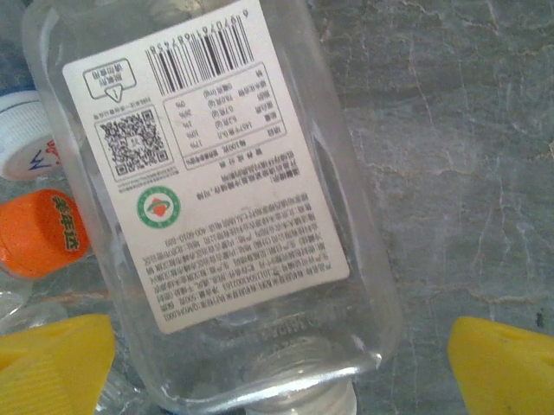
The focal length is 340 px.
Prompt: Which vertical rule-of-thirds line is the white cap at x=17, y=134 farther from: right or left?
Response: right

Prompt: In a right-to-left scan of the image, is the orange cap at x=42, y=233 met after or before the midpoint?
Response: after

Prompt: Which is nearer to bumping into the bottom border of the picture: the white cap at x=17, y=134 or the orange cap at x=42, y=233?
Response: the orange cap

